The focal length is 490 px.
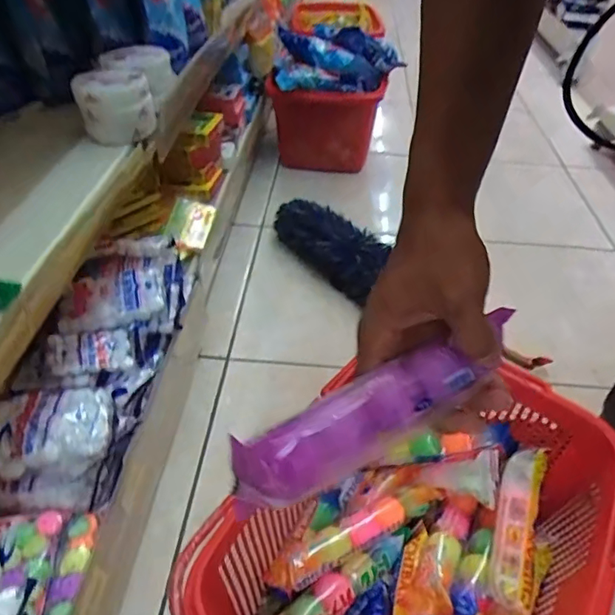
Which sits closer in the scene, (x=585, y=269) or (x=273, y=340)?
(x=273, y=340)

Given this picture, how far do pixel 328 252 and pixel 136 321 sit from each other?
445mm

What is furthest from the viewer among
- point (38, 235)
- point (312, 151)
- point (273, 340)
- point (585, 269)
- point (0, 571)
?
point (312, 151)

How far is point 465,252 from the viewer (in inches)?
11.28

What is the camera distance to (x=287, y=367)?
0.826 m

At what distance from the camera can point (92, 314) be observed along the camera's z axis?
59.5 centimetres

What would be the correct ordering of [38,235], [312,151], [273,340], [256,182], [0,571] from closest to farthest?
1. [0,571]
2. [38,235]
3. [273,340]
4. [312,151]
5. [256,182]

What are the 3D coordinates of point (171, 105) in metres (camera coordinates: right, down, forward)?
(-0.182, -0.269, 0.656)

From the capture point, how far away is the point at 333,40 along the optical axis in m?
1.181

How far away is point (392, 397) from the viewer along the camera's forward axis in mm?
277

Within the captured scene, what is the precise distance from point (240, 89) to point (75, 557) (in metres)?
1.019

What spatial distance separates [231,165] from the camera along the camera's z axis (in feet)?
3.344

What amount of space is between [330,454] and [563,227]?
1391mm

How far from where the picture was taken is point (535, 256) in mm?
1071

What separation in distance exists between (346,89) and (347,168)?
22.0 cm

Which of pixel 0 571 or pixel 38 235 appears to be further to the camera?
pixel 38 235

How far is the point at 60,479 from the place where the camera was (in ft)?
1.563

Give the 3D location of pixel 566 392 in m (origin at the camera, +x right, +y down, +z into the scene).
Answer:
(0.436, 0.144, 0.828)

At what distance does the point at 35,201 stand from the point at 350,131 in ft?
2.610

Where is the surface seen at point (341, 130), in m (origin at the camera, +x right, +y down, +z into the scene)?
(0.081, -0.429, 1.192)

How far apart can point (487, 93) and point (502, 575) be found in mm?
430

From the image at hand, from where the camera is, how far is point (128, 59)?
0.611 m

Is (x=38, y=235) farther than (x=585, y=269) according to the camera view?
No
